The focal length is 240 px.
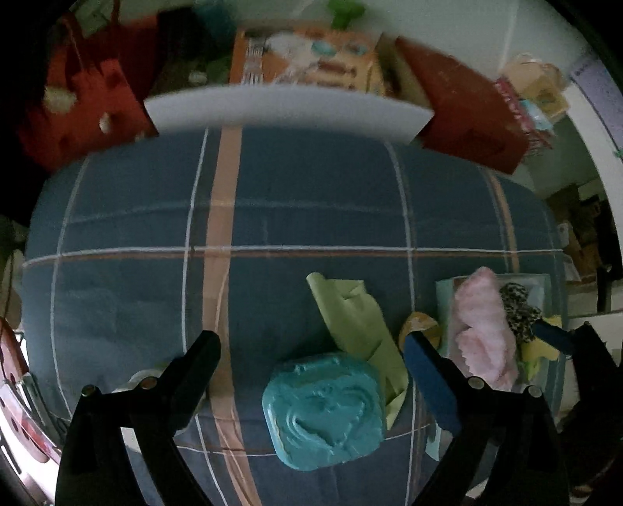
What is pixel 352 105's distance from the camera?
0.260 metres

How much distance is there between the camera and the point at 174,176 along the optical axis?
22.2 centimetres

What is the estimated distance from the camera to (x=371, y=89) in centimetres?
28.0

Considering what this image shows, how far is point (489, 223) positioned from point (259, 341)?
0.365 metres

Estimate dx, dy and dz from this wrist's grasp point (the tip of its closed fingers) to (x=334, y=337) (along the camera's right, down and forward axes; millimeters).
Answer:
(23, 30, 88)

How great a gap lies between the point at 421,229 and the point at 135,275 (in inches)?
12.69

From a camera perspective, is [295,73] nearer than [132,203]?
No

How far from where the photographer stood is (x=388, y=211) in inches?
10.22

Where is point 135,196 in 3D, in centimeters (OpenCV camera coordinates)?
(-19.7, -8.1, 20.9)

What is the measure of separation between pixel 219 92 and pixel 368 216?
237mm

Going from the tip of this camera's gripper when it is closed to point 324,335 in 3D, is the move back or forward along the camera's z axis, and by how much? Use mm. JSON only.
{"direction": "forward", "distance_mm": 93}

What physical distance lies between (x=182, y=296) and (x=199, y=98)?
0.239m

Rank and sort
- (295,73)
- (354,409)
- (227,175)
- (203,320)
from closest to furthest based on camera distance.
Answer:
1. (354,409)
2. (203,320)
3. (227,175)
4. (295,73)

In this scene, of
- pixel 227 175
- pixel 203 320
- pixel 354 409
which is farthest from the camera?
pixel 227 175

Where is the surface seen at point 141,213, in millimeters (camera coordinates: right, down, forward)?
(-181, -59, 208)

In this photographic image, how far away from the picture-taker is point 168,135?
0.759 ft

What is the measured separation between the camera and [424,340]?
100 millimetres

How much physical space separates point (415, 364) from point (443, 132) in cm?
43.5

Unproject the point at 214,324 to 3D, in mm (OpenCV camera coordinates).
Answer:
(-89, 52, 207)

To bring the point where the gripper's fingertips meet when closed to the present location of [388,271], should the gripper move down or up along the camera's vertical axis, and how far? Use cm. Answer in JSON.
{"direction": "up", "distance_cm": 3.2}

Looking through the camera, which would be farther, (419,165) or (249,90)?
(419,165)

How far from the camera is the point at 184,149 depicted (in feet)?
0.756

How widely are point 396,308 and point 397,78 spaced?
42.3 centimetres

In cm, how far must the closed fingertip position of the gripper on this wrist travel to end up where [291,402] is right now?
4.9

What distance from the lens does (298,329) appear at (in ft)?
0.722

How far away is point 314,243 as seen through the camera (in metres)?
0.237
